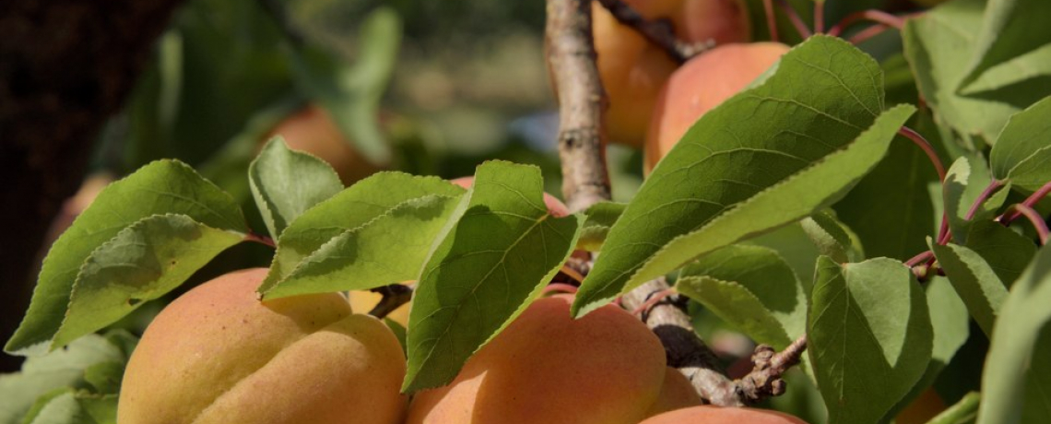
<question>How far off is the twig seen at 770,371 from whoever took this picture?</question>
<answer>338 millimetres</answer>
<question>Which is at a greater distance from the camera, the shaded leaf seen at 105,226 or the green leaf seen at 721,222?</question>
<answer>The shaded leaf</answer>
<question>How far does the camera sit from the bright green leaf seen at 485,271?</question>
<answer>327 millimetres</answer>
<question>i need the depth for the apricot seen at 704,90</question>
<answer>443 millimetres</answer>
